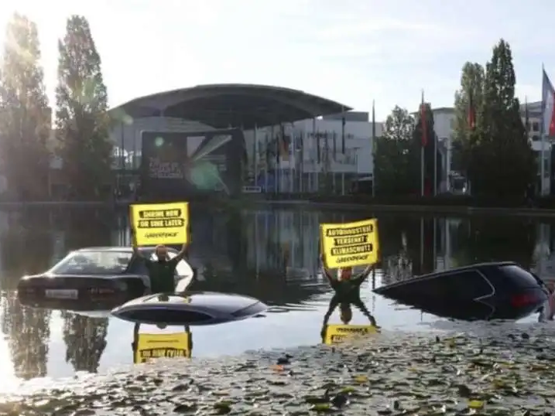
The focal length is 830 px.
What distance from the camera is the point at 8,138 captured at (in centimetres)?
7538

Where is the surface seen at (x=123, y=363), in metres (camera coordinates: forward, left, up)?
(10.25, 1.90, -1.93)

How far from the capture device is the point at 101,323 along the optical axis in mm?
13111

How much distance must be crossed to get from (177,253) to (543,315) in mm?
7213

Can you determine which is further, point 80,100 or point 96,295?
point 80,100

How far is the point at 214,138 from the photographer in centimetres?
7197

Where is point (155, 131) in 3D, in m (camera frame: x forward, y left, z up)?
(74.01, 10.92, 6.81)

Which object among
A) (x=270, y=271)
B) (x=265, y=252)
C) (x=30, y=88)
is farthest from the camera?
(x=30, y=88)

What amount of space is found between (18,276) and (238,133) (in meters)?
52.6

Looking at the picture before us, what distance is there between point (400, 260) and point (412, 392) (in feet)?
56.2

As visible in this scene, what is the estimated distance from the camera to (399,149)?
7262 cm

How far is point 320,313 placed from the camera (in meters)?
14.7

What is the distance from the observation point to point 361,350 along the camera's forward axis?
34.7 feet

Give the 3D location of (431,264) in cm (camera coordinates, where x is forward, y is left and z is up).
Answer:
(2368, -439, -160)

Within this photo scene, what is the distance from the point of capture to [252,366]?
376 inches

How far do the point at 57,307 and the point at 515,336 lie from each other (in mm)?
7995

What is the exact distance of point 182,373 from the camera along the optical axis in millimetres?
9190

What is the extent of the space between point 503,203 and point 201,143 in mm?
26302

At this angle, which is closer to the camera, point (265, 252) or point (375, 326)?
point (375, 326)

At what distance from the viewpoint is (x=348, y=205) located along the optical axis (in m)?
68.6

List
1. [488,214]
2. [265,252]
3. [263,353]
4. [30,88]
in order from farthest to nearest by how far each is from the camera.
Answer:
[30,88] > [488,214] > [265,252] > [263,353]

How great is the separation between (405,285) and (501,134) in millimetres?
49310

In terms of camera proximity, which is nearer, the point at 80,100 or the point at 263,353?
the point at 263,353
